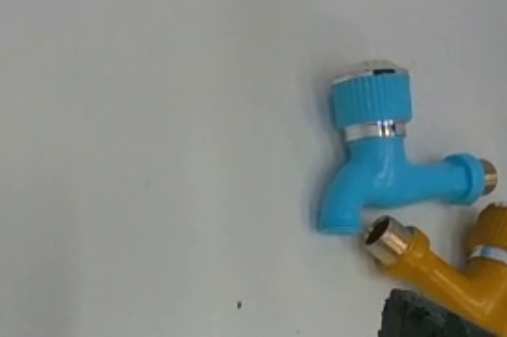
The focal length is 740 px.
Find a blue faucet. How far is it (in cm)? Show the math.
Location: (373, 98)
Endpoints: (370, 65), (407, 202)
Size in pixels = sqrt((407 - 370)^2 + (202 - 65)^2) = 142 px
Physical size ≈ 6.9 cm
Depth = focal length * physical size / size in pixels = 740 * 6.9 / 142 = 36.0 cm
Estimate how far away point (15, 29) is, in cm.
31.3
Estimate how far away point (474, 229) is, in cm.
38.5
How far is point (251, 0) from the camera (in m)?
0.37
